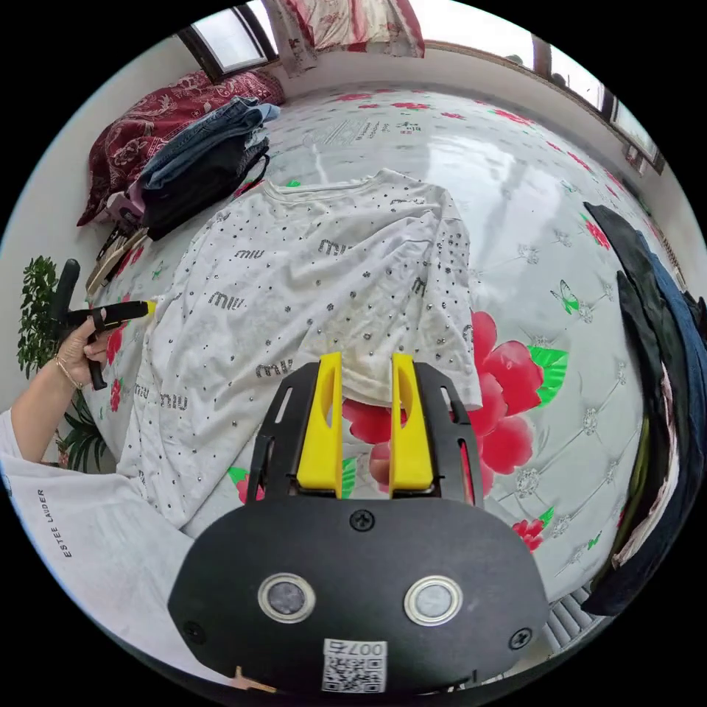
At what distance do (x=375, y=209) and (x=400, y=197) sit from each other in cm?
5.3

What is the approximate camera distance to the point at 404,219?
0.742ft

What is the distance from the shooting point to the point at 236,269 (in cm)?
26.9

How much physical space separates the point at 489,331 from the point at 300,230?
11.08 inches

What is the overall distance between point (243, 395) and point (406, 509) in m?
0.223

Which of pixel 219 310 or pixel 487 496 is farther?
pixel 219 310

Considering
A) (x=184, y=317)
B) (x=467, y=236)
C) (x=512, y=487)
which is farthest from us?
(x=184, y=317)

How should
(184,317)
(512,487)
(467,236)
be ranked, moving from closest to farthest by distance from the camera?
(512,487) → (467,236) → (184,317)

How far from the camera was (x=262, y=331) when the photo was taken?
22.9 cm

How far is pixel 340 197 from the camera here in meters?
0.271

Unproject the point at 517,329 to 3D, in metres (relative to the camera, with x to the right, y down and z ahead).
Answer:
(0.181, -0.034, 0.183)

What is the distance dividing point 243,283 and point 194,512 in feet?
1.105

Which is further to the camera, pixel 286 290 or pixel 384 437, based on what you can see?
pixel 286 290

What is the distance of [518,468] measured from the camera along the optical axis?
5.97 inches

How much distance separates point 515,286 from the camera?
0.193 metres

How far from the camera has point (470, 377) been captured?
0.164 metres

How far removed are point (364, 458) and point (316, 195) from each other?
389mm

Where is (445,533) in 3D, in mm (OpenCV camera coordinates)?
(24, 44, 39)

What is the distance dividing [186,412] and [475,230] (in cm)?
46.8

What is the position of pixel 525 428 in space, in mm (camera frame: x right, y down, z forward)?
(176, 69, 159)

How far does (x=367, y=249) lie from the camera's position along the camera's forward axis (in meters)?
0.223

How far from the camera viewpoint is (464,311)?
185 millimetres

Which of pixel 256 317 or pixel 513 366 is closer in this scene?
pixel 513 366
